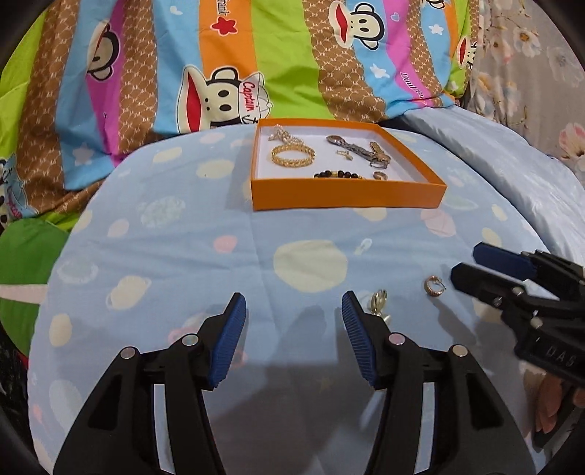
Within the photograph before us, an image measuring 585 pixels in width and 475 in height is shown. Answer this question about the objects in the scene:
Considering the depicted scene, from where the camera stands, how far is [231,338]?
9.1 centimetres

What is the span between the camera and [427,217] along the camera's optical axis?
20.7 cm

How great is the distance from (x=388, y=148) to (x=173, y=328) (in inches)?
14.19

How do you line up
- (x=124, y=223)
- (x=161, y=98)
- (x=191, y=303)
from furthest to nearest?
1. (x=161, y=98)
2. (x=124, y=223)
3. (x=191, y=303)

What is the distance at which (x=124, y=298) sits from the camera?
0.441 ft

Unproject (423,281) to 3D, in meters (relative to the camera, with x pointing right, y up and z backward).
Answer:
(0.103, -0.035, -0.153)

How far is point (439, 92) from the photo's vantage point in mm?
547

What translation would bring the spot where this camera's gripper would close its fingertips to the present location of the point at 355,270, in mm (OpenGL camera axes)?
(48, 10, -31)

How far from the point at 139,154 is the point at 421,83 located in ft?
2.694

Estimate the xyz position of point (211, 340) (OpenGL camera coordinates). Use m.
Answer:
(-0.031, -0.041, -0.078)

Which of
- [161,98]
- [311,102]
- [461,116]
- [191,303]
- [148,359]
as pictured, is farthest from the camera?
[461,116]

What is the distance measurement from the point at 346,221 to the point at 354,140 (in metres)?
0.217

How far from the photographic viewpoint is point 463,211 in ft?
0.725

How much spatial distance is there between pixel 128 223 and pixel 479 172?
56.6 cm

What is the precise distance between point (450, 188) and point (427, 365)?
28.7 centimetres

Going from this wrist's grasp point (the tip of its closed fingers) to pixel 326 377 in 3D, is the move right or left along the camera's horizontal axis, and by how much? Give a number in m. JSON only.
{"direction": "right", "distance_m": 0.020}

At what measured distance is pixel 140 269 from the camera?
0.154 m

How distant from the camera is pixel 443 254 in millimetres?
172

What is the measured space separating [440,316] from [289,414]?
122 mm

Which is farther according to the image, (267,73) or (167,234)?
(267,73)

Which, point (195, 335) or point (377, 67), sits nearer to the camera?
point (195, 335)

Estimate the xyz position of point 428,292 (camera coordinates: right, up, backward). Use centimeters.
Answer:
(10.4, -4.2, -14.5)

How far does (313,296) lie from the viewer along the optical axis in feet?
0.480

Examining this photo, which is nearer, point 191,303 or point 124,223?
point 191,303

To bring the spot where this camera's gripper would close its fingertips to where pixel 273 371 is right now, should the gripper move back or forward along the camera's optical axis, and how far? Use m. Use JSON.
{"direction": "back", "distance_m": 0.020}

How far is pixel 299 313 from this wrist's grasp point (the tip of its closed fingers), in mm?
16

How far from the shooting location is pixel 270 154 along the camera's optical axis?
28.8 centimetres
